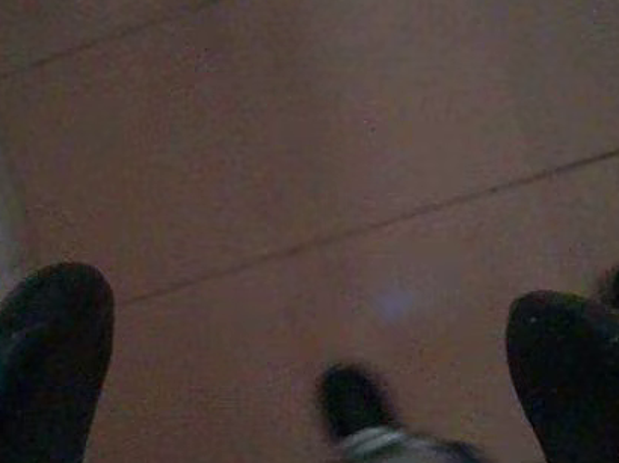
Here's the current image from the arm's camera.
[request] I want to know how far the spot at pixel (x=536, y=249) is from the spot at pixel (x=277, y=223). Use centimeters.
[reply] It's about 27.1 centimetres.
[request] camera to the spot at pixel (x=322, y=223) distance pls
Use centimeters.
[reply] Roughly 66.3 centimetres.
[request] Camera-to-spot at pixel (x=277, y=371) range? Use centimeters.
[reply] It's roughly 66.0 centimetres from the lens.
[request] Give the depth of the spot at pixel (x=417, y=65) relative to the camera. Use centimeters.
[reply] Looks like 66.4 centimetres.
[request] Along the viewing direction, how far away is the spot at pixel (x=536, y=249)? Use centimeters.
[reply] I'd estimate 65.3 centimetres.
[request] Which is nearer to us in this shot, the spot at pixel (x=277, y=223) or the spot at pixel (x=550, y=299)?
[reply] The spot at pixel (x=550, y=299) is in front.
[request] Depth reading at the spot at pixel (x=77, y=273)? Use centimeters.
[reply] The spot at pixel (x=77, y=273) sits about 9.0 centimetres away.
